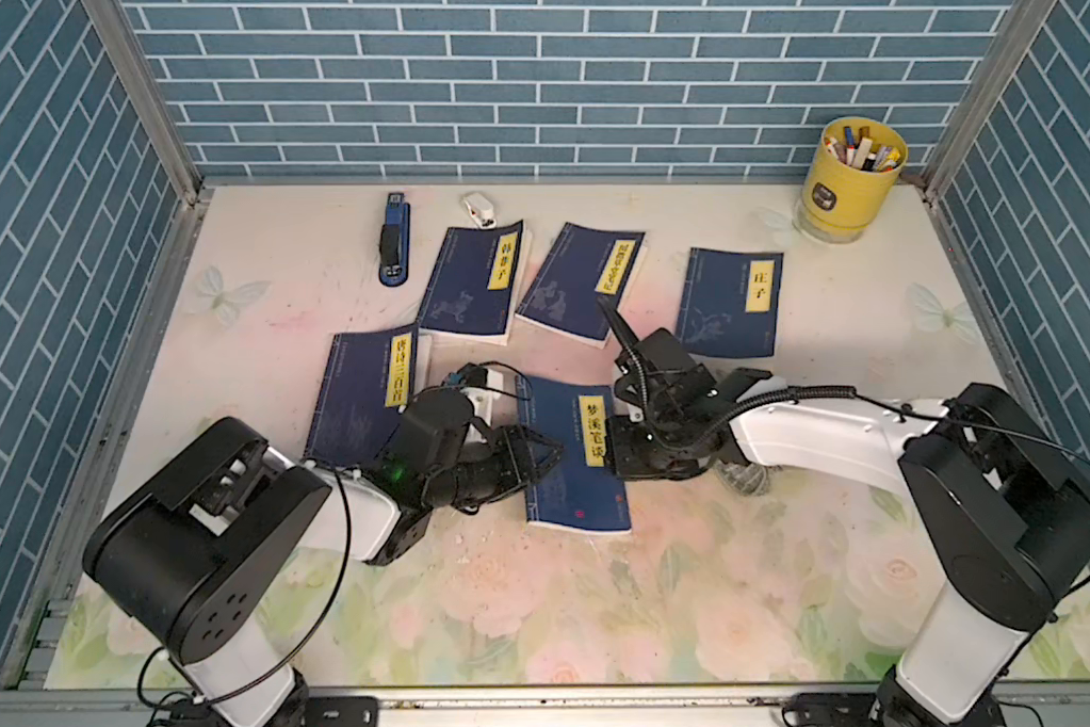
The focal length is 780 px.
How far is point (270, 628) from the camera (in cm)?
82.0
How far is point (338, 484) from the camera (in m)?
0.578
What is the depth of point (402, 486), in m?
0.745
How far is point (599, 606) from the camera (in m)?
0.839
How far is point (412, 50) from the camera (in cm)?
108.5
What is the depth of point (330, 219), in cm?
119.0
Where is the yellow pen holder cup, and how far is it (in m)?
(848, 178), 1.068 m
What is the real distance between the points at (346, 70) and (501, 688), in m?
0.799
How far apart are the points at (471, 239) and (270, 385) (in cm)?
34.1
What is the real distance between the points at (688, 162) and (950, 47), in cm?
39.5
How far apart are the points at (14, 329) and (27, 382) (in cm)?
6.1
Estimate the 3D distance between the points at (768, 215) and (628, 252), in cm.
24.9
